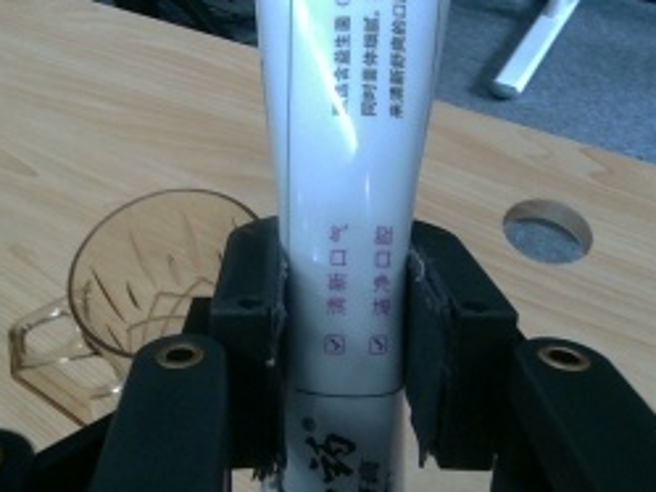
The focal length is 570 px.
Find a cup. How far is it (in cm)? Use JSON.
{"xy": [148, 259], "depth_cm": 26.0}
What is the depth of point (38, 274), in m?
0.34
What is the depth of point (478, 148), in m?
0.38
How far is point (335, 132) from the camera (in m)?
0.08
